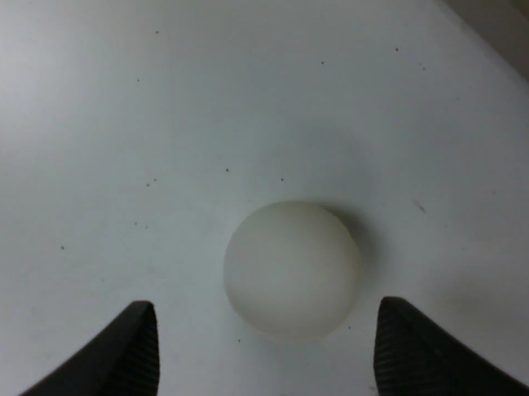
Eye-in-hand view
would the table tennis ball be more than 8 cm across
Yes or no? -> no
